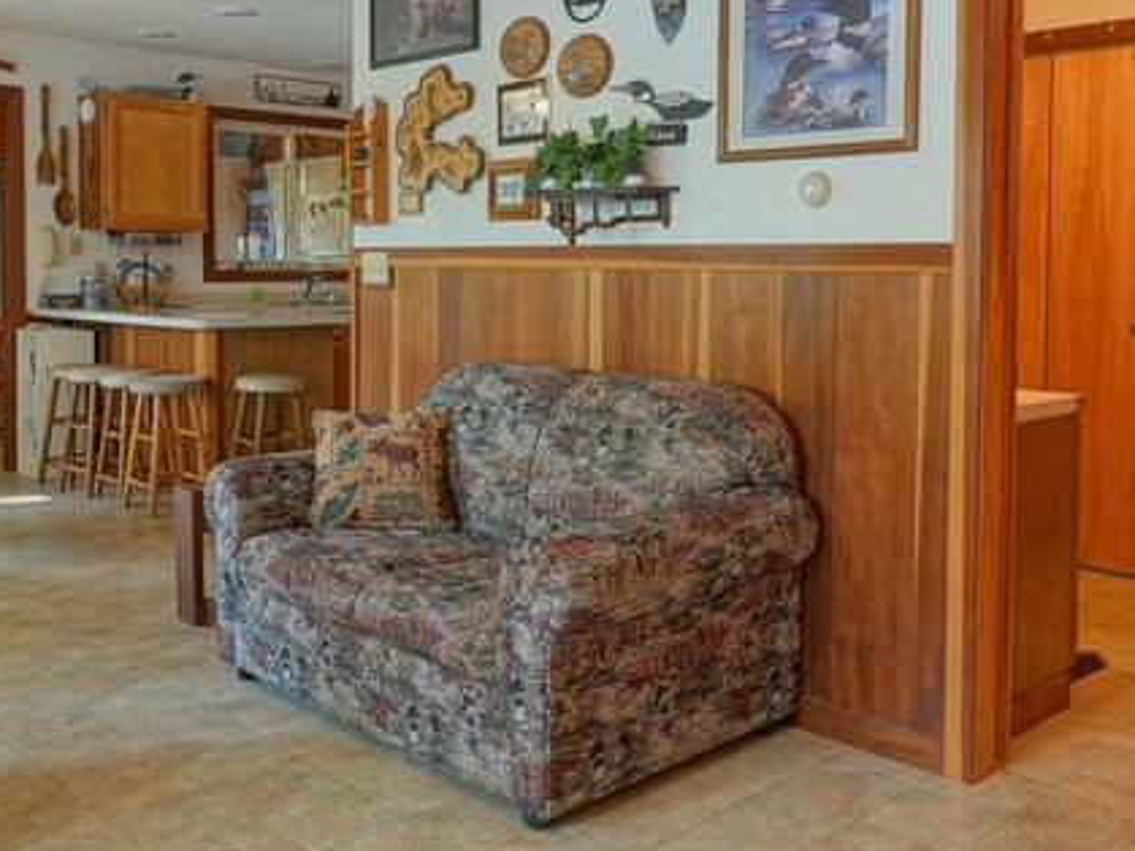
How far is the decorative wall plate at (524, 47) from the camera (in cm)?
378.9
